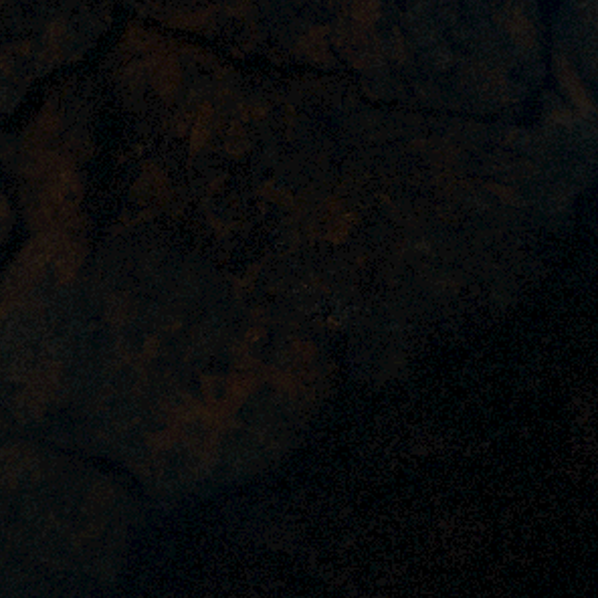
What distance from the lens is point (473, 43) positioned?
4977 mm

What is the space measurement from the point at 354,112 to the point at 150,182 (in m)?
1.45

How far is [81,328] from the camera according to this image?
3.54m

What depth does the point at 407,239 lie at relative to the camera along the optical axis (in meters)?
3.68

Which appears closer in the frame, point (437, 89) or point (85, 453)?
point (85, 453)

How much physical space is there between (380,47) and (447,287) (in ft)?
6.61

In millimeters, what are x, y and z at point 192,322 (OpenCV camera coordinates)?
(-639, 133, 3746)

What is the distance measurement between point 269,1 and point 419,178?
1.54 meters

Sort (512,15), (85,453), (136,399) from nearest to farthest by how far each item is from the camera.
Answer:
(85,453)
(136,399)
(512,15)

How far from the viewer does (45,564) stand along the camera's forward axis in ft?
9.58

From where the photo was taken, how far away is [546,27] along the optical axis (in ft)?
17.5

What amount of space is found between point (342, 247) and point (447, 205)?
66 cm

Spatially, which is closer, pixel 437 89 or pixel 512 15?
pixel 437 89

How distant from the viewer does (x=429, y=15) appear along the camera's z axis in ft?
16.2

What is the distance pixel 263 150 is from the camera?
3.84 metres

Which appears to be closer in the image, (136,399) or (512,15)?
(136,399)

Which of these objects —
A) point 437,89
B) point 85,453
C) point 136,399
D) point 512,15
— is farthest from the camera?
point 512,15

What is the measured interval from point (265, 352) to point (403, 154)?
4.90ft

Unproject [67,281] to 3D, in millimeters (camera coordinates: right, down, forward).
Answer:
(-1323, -99, 3502)

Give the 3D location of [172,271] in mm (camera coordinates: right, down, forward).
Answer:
(-767, -165, 3775)

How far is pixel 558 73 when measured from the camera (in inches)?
202

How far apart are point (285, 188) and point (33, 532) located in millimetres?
2314

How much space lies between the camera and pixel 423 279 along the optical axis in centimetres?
363
